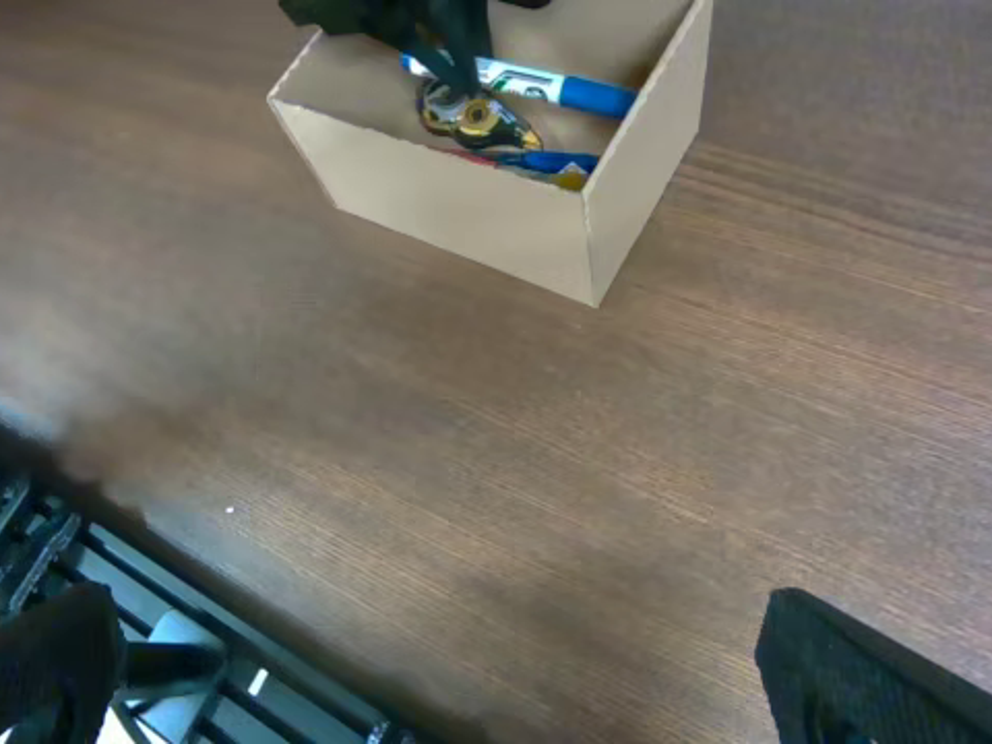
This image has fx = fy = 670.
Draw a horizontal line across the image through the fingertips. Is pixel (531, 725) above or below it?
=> below
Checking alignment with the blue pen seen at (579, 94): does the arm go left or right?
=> right
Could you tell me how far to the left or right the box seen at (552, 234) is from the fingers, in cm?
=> right: 5.2
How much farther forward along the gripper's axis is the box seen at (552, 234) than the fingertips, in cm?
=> 25.2
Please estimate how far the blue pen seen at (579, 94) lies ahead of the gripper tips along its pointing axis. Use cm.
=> 35.8
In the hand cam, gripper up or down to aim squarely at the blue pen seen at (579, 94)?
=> up
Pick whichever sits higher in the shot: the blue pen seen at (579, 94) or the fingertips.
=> the blue pen seen at (579, 94)
